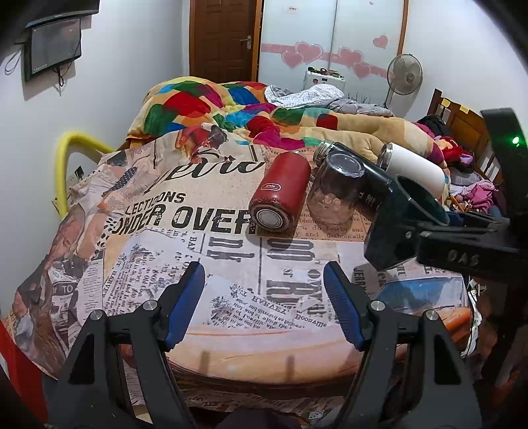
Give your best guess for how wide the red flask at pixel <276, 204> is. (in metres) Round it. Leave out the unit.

0.06

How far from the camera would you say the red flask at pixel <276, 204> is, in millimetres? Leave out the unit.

222

